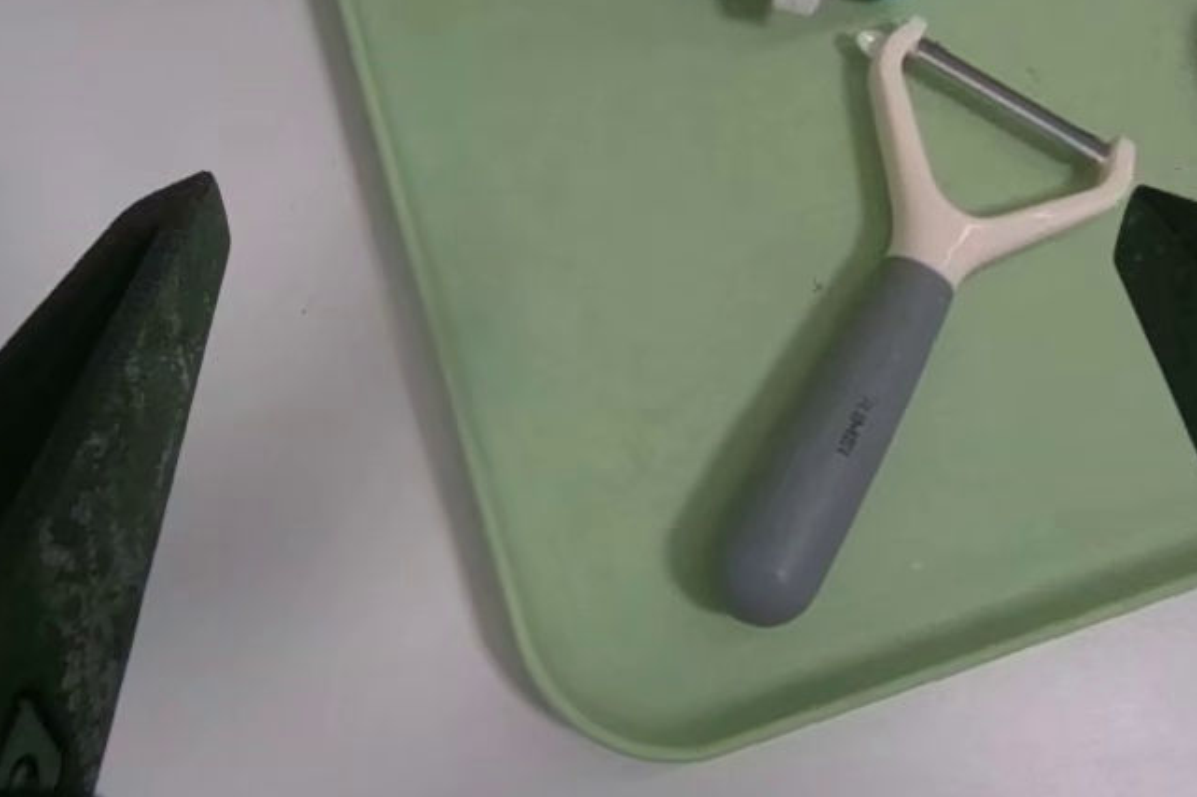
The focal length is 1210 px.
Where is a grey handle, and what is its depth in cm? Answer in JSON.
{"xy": [813, 480], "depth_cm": 24.6}
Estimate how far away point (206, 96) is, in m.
0.280
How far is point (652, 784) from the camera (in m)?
0.250
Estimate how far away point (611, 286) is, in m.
0.274
